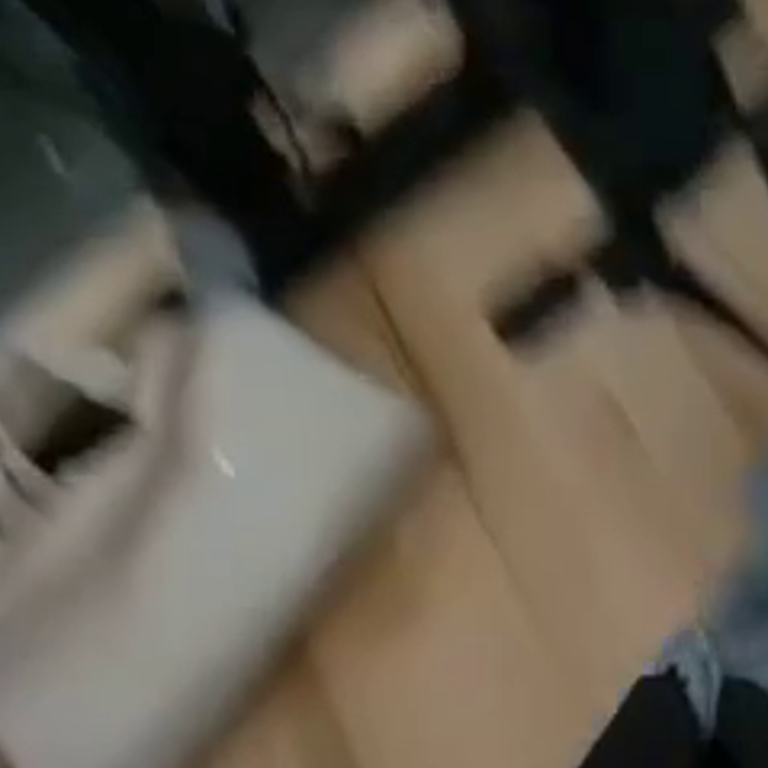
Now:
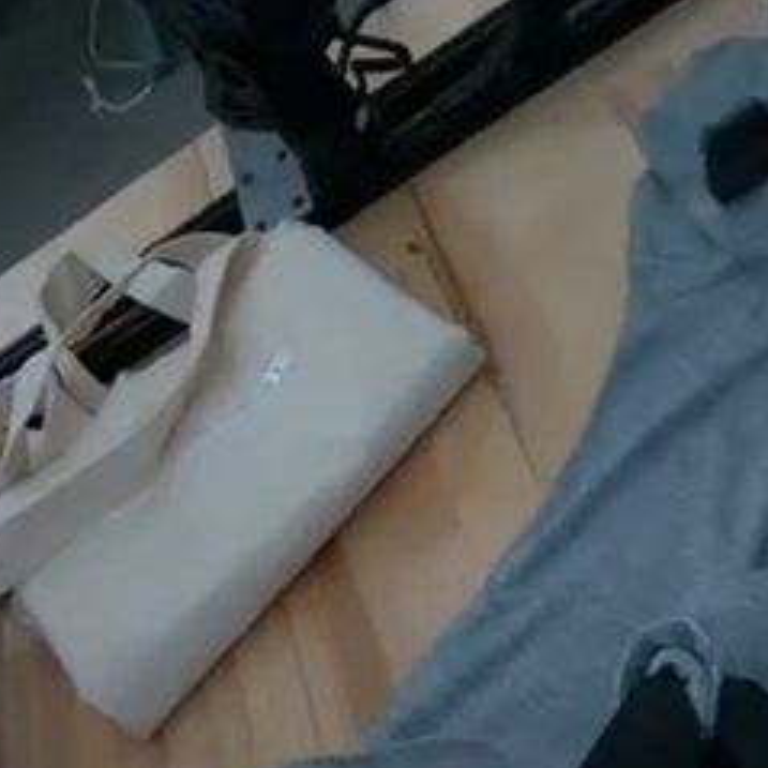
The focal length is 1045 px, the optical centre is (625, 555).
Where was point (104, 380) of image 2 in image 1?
[57, 480]
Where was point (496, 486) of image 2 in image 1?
[462, 567]
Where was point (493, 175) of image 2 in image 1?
[439, 237]
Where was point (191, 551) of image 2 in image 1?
[152, 657]
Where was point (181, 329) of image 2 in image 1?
[132, 424]
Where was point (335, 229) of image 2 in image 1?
[279, 301]
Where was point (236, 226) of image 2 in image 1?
[180, 306]
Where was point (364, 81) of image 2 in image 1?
[296, 140]
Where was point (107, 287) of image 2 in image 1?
[55, 383]
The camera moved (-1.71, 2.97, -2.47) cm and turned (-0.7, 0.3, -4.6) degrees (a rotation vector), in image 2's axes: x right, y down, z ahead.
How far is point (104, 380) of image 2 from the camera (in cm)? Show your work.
Same point in image 1: (57, 480)
Lens distortion: small
Without the rotation = (57, 480) rotated by (0.7, -0.3, 4.6) degrees = (58, 421)
Parallax in x = 58 - 104 = -46 px
Pixels from centre = 58 - 625 = -567 px
Depth = (focal length * move right - pixels from centre * move ahead) / parallax = (1045 * (-1.71) - (-567) * (-2.47)) / (-46) = (-1786.95 - 1400.49) / (-46) = -3187.44 / (-46) = 69.3 cm
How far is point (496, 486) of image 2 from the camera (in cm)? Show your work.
Same point in image 1: (462, 567)
Lens distortion: small
Without the rotation = (462, 567) rotated by (0.7, -0.3, 4.6) degrees = (456, 541)
Parallax in y = 541 - 486 = 55 px
Pixels from centre = 541 - 555 = -14 px
Depth = (focal length * move down - pixels from centre * move ahead) / parallax = (1045 * 2.97 - (-14) * (-2.47)) / 55 = (3103.65 - 34.58) / 55 = 3069.07 / 55 = 55.8 cm
